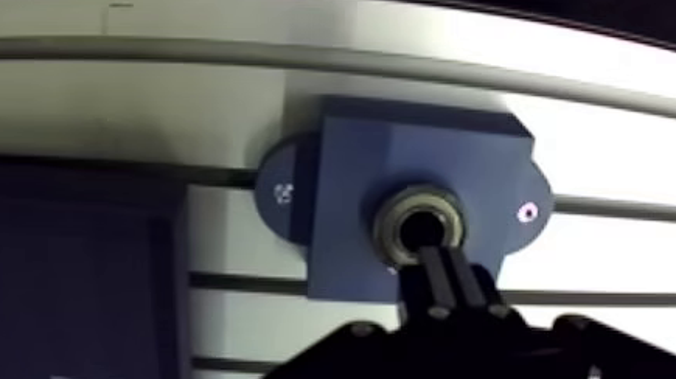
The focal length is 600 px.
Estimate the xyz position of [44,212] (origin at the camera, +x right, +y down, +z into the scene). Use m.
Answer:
(-0.121, 0.008, 0.225)

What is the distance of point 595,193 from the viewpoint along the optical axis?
9.48 inches

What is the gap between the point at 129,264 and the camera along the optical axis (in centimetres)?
23.8

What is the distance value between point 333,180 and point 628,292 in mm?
169

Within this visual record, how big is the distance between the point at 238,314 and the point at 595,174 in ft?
0.551

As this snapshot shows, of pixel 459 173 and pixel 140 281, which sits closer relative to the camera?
pixel 459 173

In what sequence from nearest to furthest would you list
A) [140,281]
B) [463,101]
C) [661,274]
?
[463,101] → [140,281] → [661,274]

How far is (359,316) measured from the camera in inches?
10.43

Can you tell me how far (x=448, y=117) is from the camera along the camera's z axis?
210 millimetres

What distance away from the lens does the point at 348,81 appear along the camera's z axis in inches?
8.46

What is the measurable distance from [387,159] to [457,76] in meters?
0.046

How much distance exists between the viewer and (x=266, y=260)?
0.814 feet

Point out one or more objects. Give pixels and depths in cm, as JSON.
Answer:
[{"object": "bearing", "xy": [421, 222], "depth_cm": 20.7}, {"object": "blue housing", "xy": [348, 210], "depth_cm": 21.0}, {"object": "tray", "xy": [38, 320], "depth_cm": 25.1}]

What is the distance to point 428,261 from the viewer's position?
165 mm

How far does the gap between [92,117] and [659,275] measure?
0.880ft

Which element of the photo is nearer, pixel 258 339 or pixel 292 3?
pixel 292 3

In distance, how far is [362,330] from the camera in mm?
129

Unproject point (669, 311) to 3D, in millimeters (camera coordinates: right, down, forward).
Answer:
(175, 63, 276)
